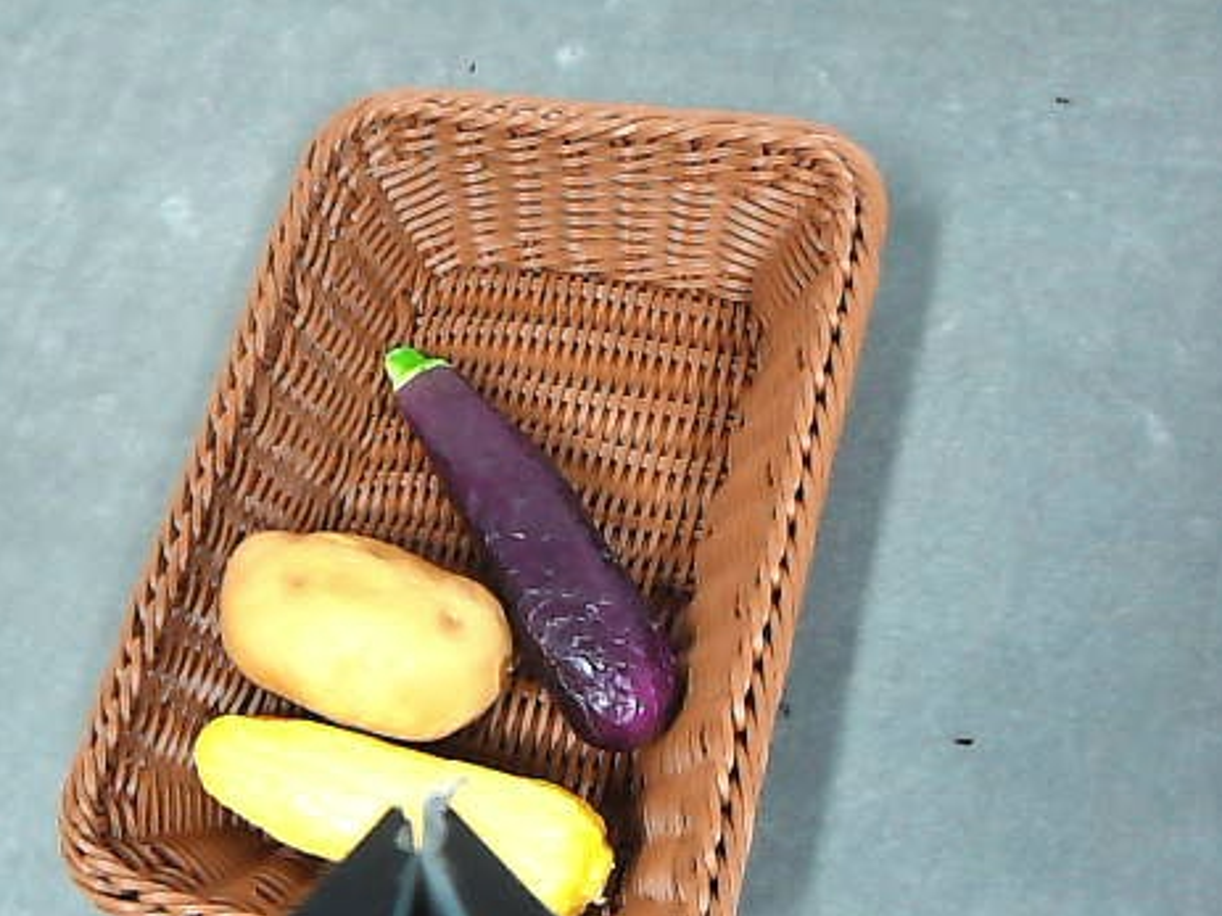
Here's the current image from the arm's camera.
Scanning the photo from top to bottom, which of the yellow corn cob or the dark purple eggplant would you reach first?

The dark purple eggplant

If the yellow corn cob started tipping sideways toward the dark purple eggplant, which side of the yellow corn cob, right or left as the camera sees it, would need a brace?

Right

For someone standing opposite the camera and facing it, is the dark purple eggplant to their left or right of the yellow corn cob?

Left

Which of the orange-brown potato or the yellow corn cob sits with a smaller gap to the image's lower border?

The yellow corn cob

If the orange-brown potato swapped spots with whatever lies at the centre of the frame, would the orange-brown potato head left or right?

Right

Suppose the orange-brown potato gets flicked horizontally so it crosses the whole picture before leaving. Does it go left or right?

Right

